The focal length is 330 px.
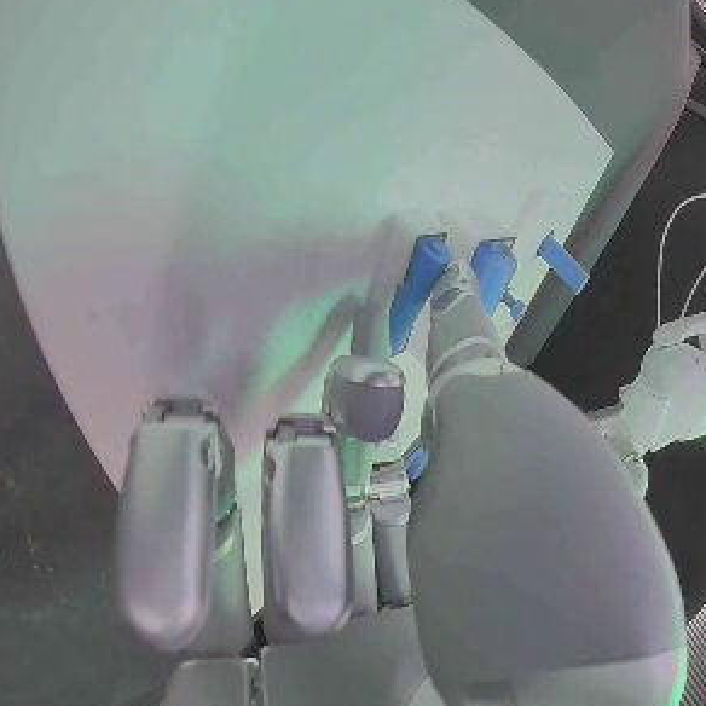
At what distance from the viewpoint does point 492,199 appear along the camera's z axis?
15.2 cm

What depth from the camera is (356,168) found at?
9.5cm

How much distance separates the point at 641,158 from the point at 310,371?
521 millimetres

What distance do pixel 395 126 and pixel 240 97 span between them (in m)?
0.05

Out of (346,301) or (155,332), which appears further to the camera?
(346,301)

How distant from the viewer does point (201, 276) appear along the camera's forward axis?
0.08 m

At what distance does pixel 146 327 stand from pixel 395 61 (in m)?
0.09

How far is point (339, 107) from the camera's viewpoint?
8.0 cm

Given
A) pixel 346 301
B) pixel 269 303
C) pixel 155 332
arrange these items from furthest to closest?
pixel 346 301 > pixel 269 303 > pixel 155 332

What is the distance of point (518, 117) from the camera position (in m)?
0.12

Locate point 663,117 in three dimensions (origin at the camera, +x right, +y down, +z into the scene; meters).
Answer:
(0.407, -0.296, 0.282)

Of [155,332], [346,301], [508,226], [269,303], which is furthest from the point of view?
[508,226]

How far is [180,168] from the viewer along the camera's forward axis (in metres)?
0.07

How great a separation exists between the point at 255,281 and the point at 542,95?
144mm

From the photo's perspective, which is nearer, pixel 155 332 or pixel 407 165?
pixel 155 332

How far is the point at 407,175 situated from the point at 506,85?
55 mm

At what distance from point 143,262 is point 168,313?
0.01 metres

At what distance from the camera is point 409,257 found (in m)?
0.14

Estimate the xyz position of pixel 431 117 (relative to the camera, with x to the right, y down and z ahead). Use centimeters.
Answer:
(2.3, -6.4, 9.9)

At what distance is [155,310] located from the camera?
0.258ft

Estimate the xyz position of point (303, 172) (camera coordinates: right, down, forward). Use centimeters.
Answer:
(-1.4, -3.9, 8.6)

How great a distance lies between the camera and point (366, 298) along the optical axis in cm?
13.5

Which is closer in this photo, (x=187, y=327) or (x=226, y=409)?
(x=187, y=327)
